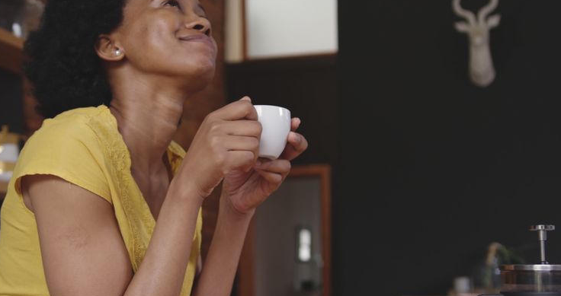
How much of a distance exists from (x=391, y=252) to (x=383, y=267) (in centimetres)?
11

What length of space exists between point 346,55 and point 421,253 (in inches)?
56.5

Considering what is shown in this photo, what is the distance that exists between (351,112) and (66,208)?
4506mm

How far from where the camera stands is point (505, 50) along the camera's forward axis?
5109mm

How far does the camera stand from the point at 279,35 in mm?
8683

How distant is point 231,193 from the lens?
3.89ft

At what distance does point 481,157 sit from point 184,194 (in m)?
4.36

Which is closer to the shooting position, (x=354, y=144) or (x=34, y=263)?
(x=34, y=263)

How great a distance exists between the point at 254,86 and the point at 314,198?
2.27 meters

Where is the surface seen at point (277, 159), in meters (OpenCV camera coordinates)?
(0.00, 0.02, 1.10)

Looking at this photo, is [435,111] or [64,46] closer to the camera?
[64,46]

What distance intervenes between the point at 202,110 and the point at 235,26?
4.34ft

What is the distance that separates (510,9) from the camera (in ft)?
16.8

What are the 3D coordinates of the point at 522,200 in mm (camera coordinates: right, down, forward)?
(1500, 327, 4981)

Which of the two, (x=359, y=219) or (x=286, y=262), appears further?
(x=286, y=262)

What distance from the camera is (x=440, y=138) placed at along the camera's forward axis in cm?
520

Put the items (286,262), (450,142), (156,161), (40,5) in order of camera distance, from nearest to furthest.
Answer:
(156,161) < (40,5) < (450,142) < (286,262)

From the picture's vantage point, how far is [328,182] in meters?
8.29

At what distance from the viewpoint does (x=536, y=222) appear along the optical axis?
4.92 m

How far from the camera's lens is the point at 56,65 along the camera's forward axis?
137 cm

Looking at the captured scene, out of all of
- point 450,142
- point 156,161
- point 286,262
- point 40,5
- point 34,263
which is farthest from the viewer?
point 286,262

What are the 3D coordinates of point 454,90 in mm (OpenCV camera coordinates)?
(1128, -370, 5195)

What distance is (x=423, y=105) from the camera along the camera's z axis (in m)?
5.25
